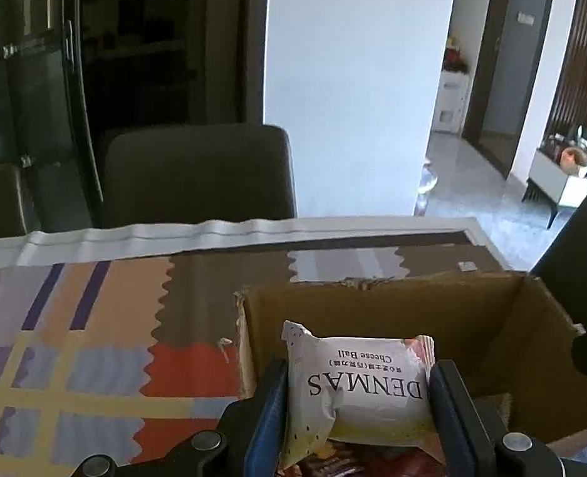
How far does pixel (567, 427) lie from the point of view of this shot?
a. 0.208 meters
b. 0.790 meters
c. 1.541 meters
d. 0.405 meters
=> a. 0.208 meters
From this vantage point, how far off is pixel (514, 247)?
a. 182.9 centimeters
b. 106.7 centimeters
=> a. 182.9 centimeters
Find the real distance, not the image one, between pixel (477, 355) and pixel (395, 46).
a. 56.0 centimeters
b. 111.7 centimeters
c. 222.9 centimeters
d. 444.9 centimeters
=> b. 111.7 centimeters
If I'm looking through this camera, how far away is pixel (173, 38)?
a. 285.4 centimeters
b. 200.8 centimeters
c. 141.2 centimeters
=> a. 285.4 centimeters
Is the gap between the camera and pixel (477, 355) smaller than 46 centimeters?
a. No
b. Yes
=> b. Yes
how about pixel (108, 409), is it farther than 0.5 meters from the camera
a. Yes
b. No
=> b. No
